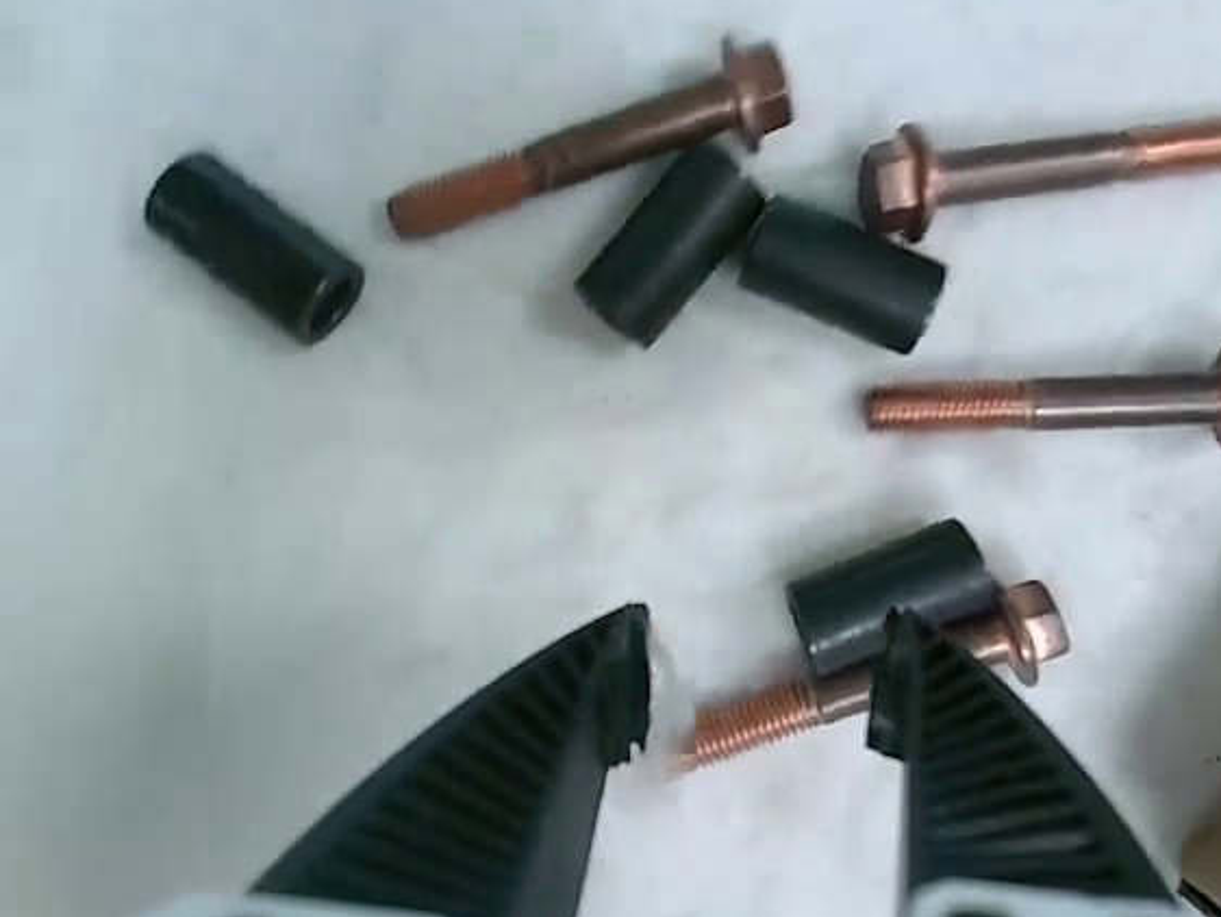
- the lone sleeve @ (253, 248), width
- Side to side, the width of the lone sleeve @ (253, 248) is about 1.6 cm.
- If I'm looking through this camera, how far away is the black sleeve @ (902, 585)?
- The black sleeve @ (902, 585) appears at a camera distance of 16.8 cm.
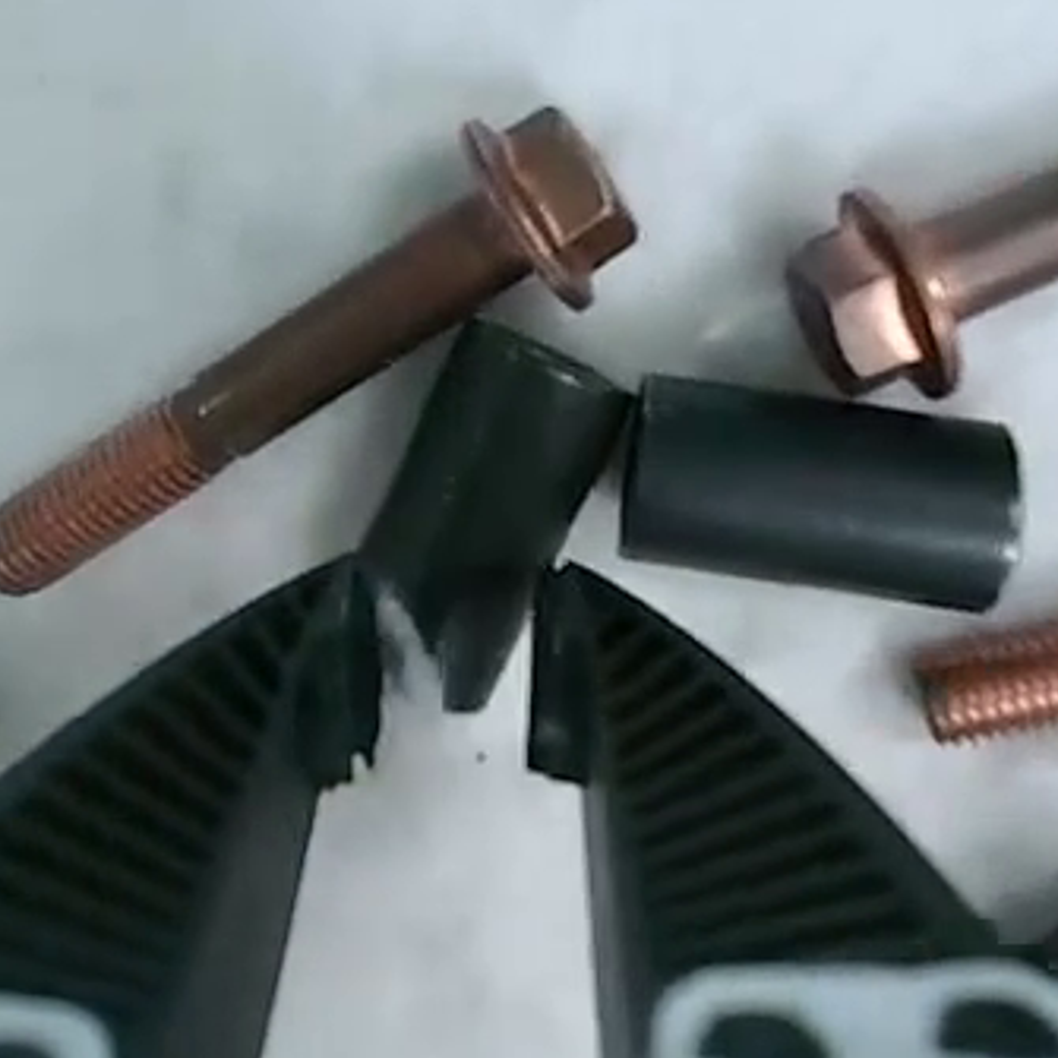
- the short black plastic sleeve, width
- Side to side, the width of the short black plastic sleeve is about 1.6 cm.
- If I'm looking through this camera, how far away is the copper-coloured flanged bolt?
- The copper-coloured flanged bolt appears at a camera distance of 13.0 cm.
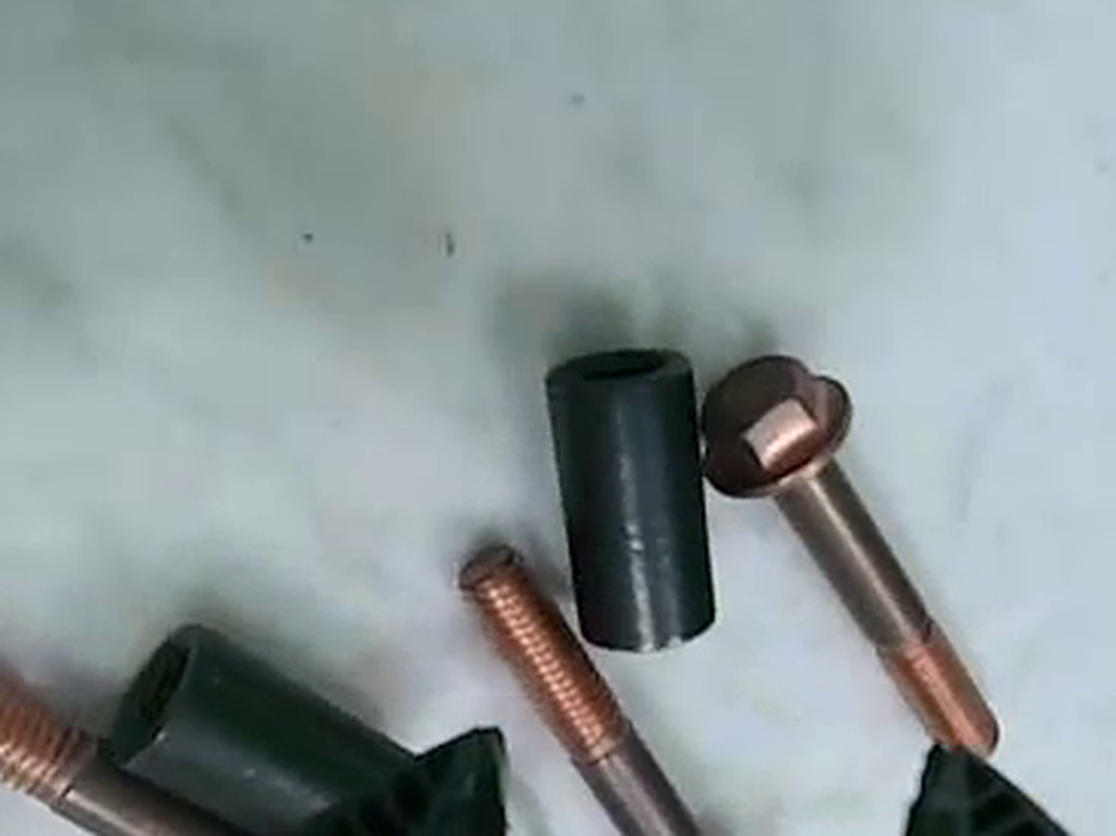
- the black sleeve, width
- Side to side, the width of the black sleeve is about 1.7 cm.
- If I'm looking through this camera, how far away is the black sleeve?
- The black sleeve appears at a camera distance of 15.6 cm.
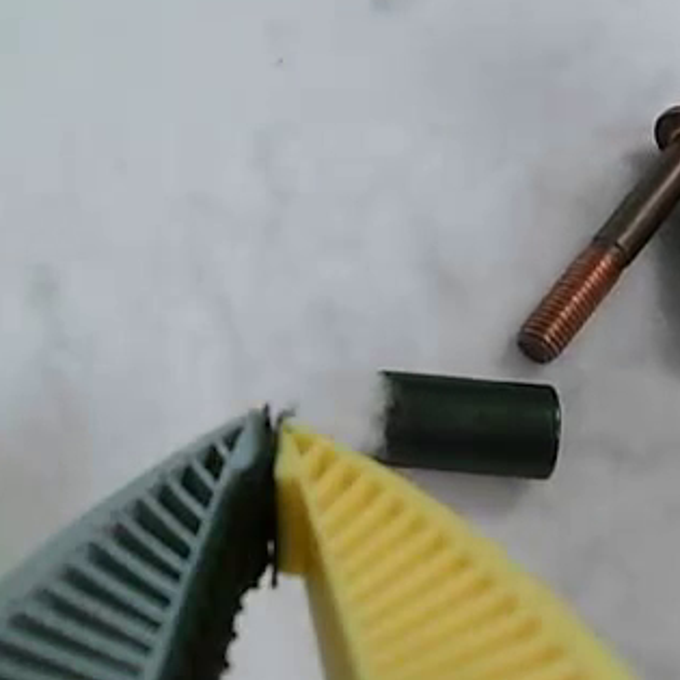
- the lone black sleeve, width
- Side to side, the width of the lone black sleeve is about 1.7 cm.
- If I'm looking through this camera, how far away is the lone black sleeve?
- The lone black sleeve appears at a camera distance of 17.7 cm.
